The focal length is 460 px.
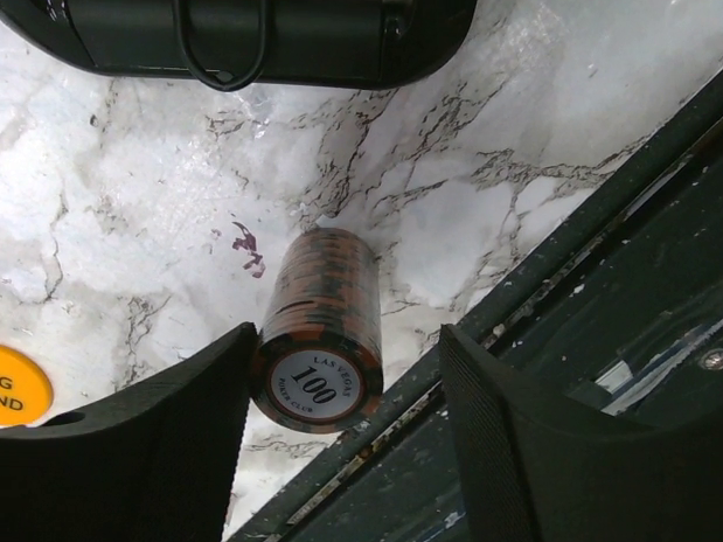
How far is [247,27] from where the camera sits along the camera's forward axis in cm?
13.0

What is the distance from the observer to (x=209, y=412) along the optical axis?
0.106 m

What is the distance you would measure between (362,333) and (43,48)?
12.9 centimetres

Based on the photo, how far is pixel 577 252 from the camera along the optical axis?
0.189 m

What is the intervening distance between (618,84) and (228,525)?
298mm

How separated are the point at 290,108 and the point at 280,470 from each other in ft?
0.613

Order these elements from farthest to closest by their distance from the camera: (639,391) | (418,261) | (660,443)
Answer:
1. (639,391)
2. (418,261)
3. (660,443)

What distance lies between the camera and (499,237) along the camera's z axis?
18.2cm

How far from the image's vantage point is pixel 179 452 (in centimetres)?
8.9

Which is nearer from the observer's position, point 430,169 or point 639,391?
point 430,169

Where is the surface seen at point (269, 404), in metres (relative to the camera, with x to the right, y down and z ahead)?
(-0.028, 0.040, 0.136)

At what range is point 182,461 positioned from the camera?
90 mm

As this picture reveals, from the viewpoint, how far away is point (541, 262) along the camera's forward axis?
0.189m

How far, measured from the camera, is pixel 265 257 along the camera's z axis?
18.8 cm

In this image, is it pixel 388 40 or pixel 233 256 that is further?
pixel 233 256

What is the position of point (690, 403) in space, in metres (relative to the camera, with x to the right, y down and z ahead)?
(0.159, 0.064, 0.216)

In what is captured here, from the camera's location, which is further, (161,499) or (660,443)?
(161,499)

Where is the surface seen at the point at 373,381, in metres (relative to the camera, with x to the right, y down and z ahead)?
(0.003, 0.032, 0.132)

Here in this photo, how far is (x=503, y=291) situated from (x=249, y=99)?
0.126 m

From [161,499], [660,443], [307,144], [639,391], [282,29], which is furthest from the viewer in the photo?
[639,391]

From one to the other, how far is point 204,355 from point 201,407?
0.056 ft

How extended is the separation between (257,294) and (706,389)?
21.3 cm

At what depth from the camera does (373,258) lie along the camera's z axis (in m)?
0.182
